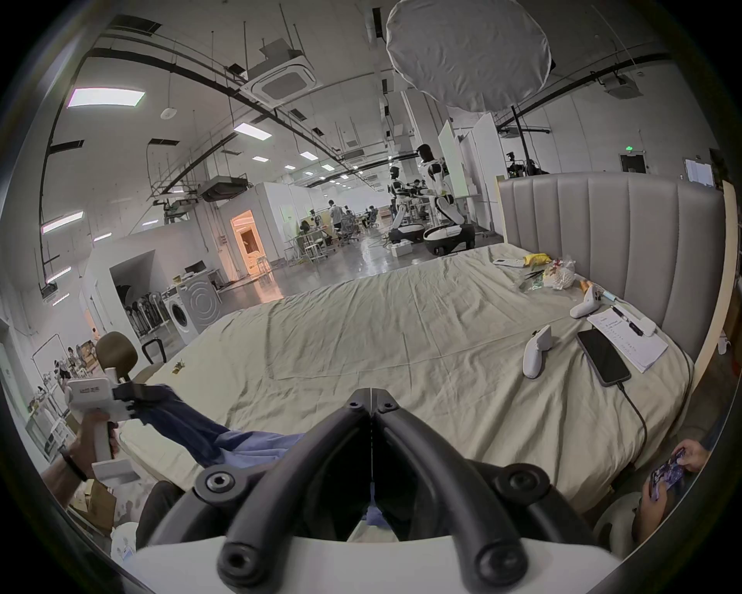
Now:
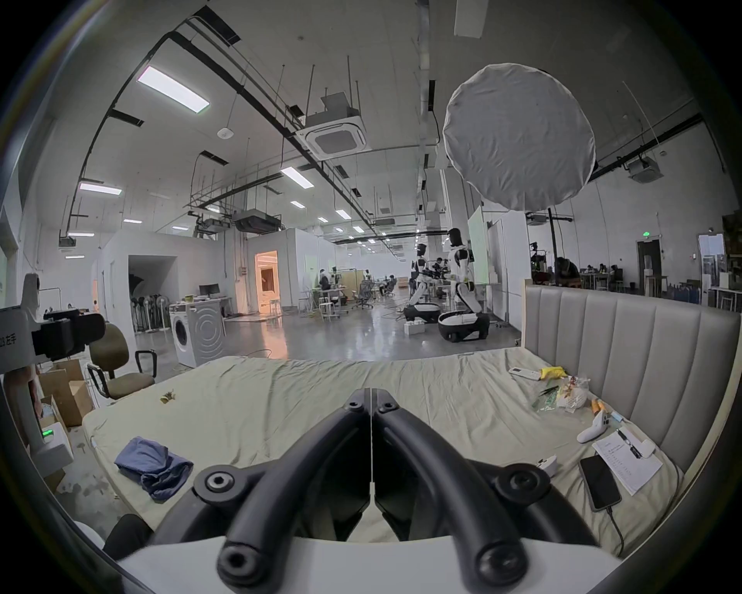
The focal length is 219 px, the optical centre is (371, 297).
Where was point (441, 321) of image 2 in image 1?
[426, 238]
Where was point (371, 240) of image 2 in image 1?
[344, 176]
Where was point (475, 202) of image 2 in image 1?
[443, 119]
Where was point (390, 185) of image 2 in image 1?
[352, 117]
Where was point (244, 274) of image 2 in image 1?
[224, 242]
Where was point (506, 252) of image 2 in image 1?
[482, 163]
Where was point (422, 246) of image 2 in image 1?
[395, 169]
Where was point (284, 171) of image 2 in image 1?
[238, 129]
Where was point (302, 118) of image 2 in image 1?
[243, 74]
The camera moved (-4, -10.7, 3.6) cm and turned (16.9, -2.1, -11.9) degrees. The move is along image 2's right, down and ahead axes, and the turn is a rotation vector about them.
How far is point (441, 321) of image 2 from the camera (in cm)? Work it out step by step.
In image 1: (426, 238)
Lens distortion: small
Without the rotation = (426, 238) rotated by (-16.9, 2.1, 11.9) degrees = (437, 316)
Shift in y = 316 - 321 = -5 px, too small to triangulate
Depth by eye ≈ 299.3 cm
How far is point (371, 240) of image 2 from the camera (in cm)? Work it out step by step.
In image 1: (344, 176)
Lens distortion: too large to triangulate
Depth by eye ≈ 770.4 cm
